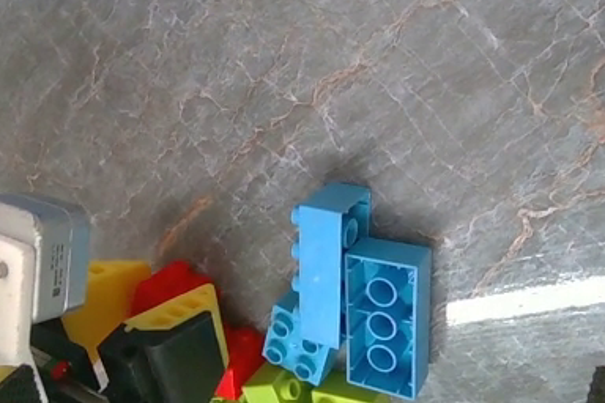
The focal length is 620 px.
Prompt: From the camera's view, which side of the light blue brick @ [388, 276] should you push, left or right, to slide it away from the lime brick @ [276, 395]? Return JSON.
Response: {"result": "left"}

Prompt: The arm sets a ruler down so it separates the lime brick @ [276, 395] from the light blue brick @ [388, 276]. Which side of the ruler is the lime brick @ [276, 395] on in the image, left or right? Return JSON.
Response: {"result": "left"}

